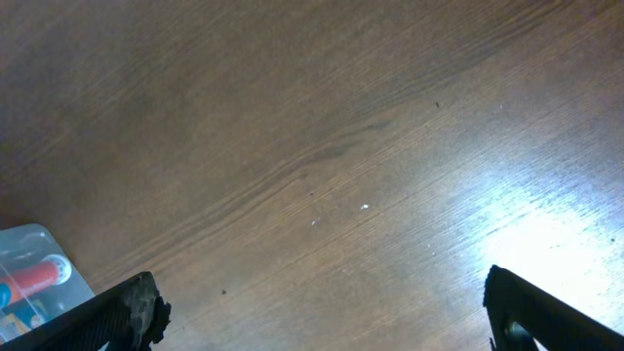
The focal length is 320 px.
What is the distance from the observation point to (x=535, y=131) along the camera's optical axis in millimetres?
306

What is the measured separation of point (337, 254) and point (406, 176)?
108mm

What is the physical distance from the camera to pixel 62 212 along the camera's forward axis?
0.350 m

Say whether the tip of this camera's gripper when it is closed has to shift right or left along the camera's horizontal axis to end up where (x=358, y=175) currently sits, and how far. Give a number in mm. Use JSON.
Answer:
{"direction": "right", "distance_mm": 50}

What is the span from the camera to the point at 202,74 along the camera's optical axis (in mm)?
321

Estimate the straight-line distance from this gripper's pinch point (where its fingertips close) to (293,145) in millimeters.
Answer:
238

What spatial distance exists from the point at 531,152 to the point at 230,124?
30.2 cm

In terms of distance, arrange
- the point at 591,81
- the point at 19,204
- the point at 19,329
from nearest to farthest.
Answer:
the point at 591,81 < the point at 19,329 < the point at 19,204

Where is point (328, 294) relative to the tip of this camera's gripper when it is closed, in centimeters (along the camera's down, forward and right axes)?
(9.5, 24.6, 2.1)

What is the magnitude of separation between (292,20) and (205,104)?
12.1 cm

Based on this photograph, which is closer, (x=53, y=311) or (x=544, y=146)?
(x=544, y=146)

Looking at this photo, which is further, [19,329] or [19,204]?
[19,204]

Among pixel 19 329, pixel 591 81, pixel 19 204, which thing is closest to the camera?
pixel 591 81

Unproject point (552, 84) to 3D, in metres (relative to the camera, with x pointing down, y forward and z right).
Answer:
(-0.086, 0.300, 0.233)

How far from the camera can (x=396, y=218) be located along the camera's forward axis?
0.326 meters

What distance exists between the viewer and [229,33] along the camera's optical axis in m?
0.314

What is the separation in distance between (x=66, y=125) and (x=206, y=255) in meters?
0.206

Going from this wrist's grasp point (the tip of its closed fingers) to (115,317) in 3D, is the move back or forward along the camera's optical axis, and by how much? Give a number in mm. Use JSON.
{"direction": "back", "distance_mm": 23}

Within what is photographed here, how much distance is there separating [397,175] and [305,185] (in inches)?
3.69

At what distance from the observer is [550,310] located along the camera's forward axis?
6.7cm

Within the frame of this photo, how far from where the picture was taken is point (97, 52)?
0.326m

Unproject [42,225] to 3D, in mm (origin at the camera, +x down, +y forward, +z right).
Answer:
(58, 353, -301)

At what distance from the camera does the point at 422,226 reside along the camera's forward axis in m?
0.326

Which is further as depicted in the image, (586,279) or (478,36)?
(586,279)

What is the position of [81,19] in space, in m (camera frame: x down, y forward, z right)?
(-0.160, 0.323, -0.235)

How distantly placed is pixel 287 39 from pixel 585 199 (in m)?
0.336

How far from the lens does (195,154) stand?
13.05 inches
